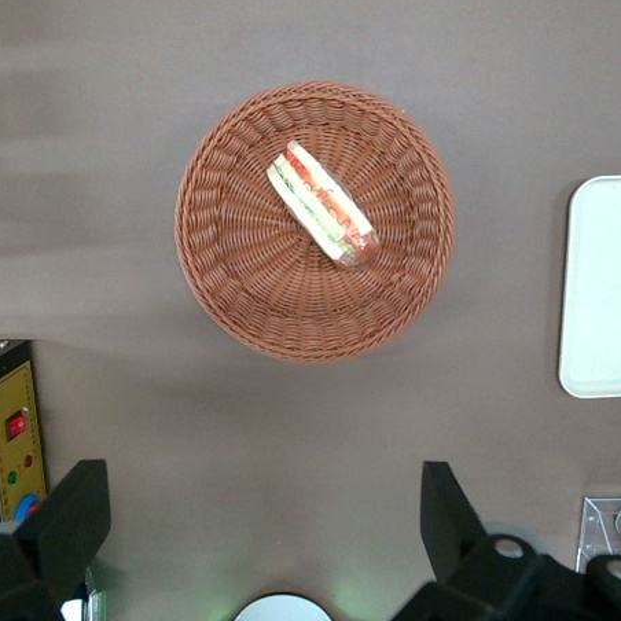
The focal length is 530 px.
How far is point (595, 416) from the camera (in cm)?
66.3
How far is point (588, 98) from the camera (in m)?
0.580
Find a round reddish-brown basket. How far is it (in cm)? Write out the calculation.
Position in the image: (236, 283)
Opposite edges: (175, 221), (454, 221)
Size in pixels = 454 - 175 = 279 px
Actual size: about 29.0 cm
Distance = focal length * actual size / size in pixels = 530 * 29.0 / 279 = 55.1 cm
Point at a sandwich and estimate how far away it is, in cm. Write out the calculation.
Position in the image: (322, 206)
Opposite edges: (301, 223), (342, 189)
Size in pixels = sqrt((342 - 301)^2 + (223 - 189)^2) = 53 px
Actual size: about 5.1 cm
Distance = focal length * actual size / size in pixels = 530 * 5.1 / 53 = 51.0 cm
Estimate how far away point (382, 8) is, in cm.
56.1
